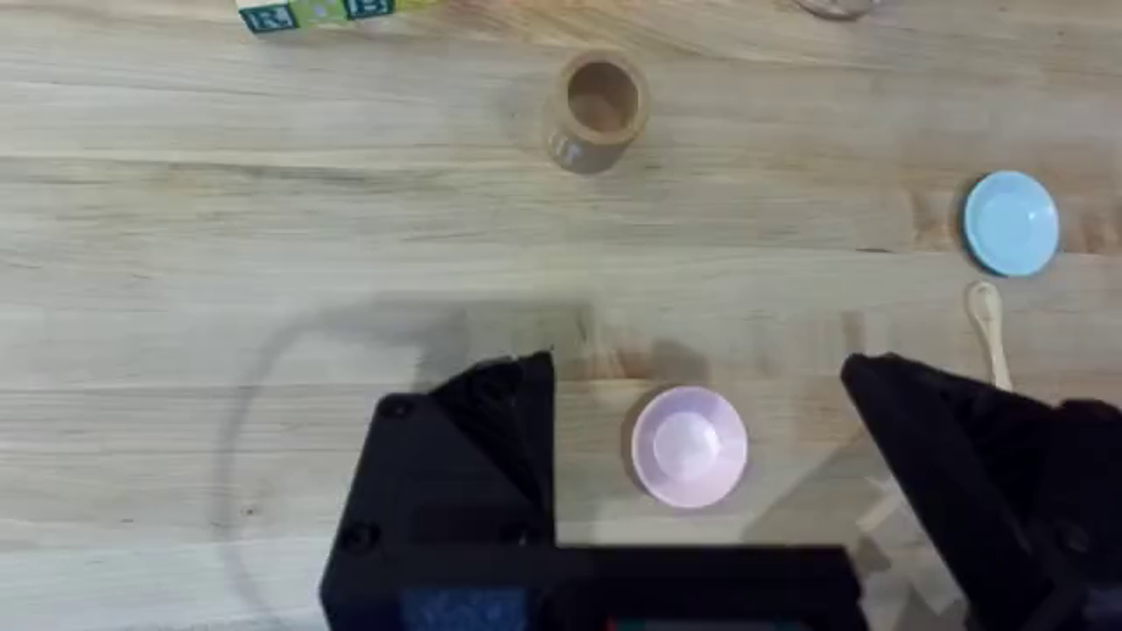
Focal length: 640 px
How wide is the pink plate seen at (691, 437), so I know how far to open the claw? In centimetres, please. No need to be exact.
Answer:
8 centimetres or so.
